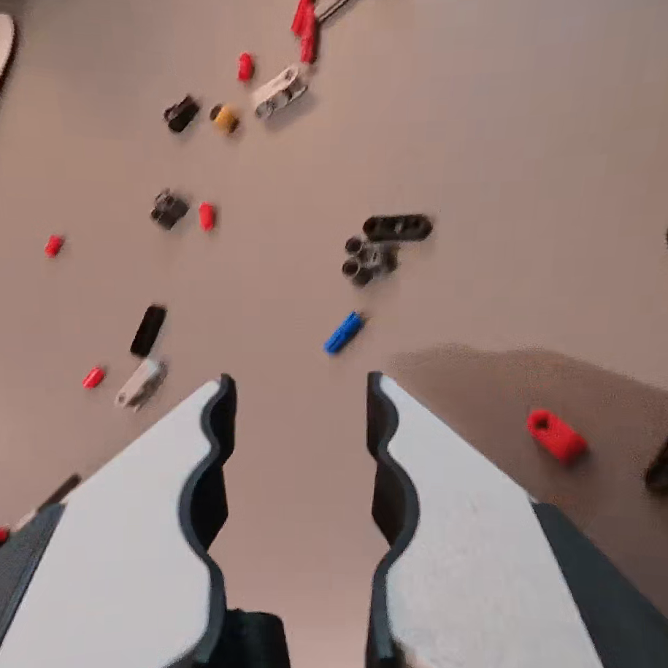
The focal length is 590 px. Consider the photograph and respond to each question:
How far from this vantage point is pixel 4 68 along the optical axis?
38.8cm

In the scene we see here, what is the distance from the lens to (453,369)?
0.185 meters

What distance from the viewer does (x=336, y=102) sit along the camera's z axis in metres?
0.247

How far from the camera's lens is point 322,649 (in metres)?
0.170

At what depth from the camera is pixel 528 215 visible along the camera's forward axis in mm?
193

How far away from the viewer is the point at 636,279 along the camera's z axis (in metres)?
0.171
